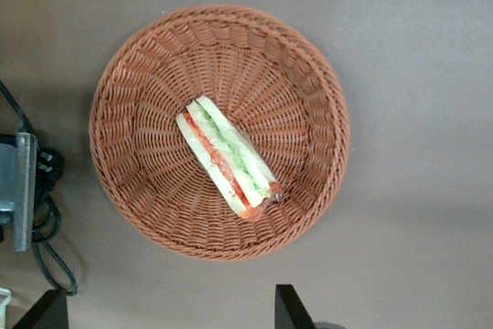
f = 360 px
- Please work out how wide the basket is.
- Close to 290mm.
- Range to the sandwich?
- Maybe 365mm.
